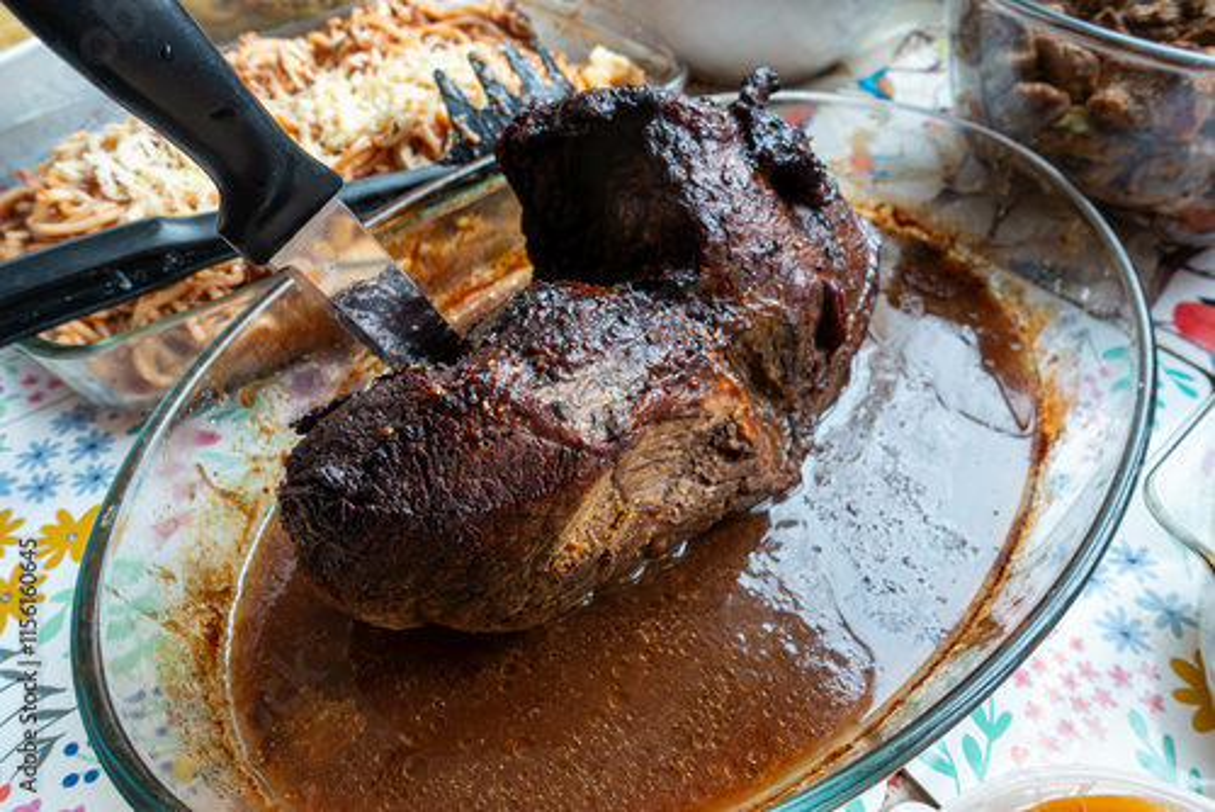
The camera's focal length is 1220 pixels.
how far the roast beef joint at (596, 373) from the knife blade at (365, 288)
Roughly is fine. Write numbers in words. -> seventy-three millimetres
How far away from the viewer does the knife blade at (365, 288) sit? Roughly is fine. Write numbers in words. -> three hundred fifty-four millimetres
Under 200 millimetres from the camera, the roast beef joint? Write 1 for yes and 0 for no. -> 0
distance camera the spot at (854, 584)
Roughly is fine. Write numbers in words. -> three hundred eighty-five millimetres
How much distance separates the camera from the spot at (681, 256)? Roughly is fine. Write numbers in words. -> three hundred eighty-one millimetres
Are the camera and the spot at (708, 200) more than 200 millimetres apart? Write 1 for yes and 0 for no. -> 1
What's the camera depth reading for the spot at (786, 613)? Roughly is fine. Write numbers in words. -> three hundred seventy-nine millimetres
